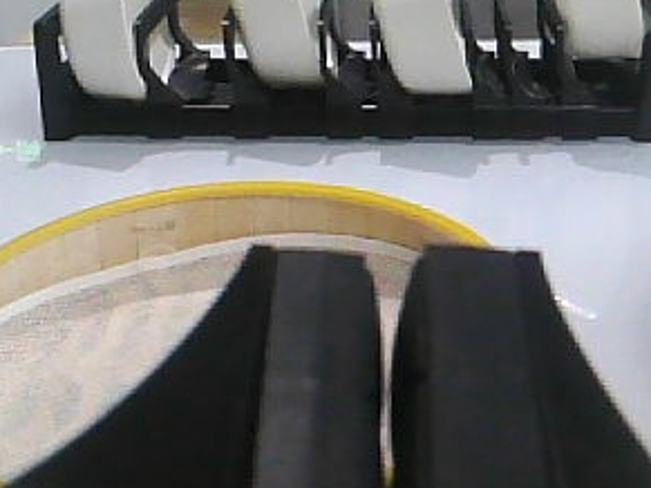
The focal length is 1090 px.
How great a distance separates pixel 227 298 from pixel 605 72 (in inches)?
25.64

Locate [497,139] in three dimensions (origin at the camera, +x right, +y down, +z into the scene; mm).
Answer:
(112, -67, 707)

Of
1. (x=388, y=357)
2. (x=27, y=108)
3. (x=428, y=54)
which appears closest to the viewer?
(x=388, y=357)

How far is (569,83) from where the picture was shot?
0.722 meters

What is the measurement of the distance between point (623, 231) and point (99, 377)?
29.4 centimetres

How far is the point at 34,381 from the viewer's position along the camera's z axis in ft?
1.431

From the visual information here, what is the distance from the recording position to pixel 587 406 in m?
0.091

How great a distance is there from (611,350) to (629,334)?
0.053 feet

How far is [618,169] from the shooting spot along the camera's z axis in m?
0.665

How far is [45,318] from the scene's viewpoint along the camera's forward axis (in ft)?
1.520

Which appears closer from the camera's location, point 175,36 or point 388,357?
point 388,357

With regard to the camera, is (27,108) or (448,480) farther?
(27,108)

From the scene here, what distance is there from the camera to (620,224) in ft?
1.962

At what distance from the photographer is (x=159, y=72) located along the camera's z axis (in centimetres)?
75.7

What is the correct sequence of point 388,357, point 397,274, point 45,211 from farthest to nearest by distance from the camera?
point 45,211 → point 397,274 → point 388,357

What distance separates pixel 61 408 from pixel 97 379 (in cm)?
2.0

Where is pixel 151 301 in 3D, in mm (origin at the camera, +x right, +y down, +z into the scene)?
(-75, 24, 487)

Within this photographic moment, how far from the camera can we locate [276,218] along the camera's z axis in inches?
19.75

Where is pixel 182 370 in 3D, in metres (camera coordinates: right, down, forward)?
(-0.012, 0.010, 0.094)

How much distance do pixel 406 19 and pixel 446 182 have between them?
111 millimetres

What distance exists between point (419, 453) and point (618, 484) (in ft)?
0.048

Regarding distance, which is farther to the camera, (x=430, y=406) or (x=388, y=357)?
(x=388, y=357)

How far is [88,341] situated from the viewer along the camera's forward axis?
460mm
